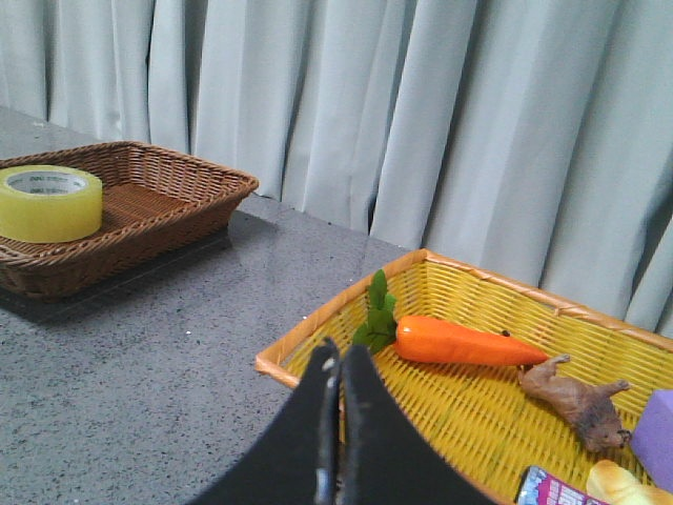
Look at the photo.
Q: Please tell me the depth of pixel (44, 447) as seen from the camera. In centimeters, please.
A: Estimated at 33.5 centimeters.
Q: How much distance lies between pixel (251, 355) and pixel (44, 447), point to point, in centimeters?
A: About 16.9 centimeters, straight-line.
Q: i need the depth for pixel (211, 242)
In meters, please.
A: 0.650 meters.
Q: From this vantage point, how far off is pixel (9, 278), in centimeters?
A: Around 45.3 centimeters.
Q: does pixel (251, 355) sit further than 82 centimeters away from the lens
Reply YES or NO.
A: NO
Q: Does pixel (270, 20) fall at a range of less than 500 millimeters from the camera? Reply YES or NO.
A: NO
